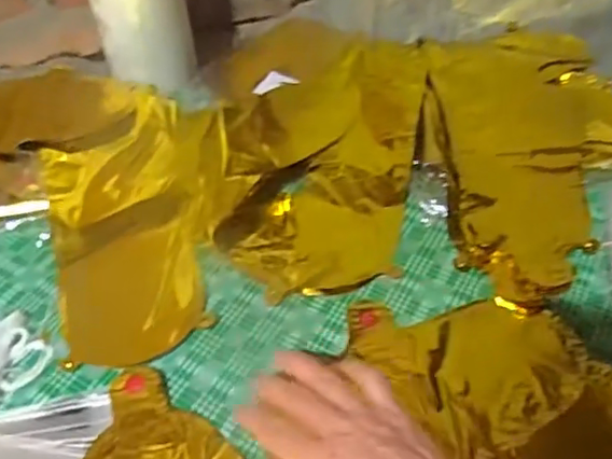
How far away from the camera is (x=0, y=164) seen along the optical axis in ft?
2.115

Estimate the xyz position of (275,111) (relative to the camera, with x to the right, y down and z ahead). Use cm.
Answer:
(-3.3, -12.8, 68.9)

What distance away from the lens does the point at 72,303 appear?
0.545 metres

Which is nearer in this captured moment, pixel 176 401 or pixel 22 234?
pixel 176 401

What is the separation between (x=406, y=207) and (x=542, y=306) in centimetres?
15.3

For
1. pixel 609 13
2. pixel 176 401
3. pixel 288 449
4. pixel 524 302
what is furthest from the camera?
pixel 609 13

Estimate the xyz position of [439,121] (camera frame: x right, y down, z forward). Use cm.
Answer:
(13.9, -11.3, 66.7)

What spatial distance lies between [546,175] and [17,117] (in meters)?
0.556

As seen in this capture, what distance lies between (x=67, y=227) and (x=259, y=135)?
0.210 metres

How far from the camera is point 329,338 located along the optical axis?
51.3 cm

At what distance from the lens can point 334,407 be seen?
397 mm

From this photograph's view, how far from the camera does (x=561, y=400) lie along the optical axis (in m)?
0.465

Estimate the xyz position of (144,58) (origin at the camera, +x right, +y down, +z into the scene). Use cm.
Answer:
(-18.4, -19.5, 72.9)

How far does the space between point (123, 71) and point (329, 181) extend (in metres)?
0.297

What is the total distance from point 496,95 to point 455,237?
200 mm

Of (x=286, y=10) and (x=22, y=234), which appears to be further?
(x=286, y=10)

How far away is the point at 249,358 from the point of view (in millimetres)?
505

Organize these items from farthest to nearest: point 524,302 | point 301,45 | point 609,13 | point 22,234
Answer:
point 609,13
point 301,45
point 22,234
point 524,302

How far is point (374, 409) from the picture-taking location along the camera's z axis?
1.302ft

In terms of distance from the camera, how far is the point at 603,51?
90.5cm

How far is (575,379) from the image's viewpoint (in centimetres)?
47.4

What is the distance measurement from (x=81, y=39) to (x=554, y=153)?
608mm

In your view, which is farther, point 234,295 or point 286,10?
point 286,10
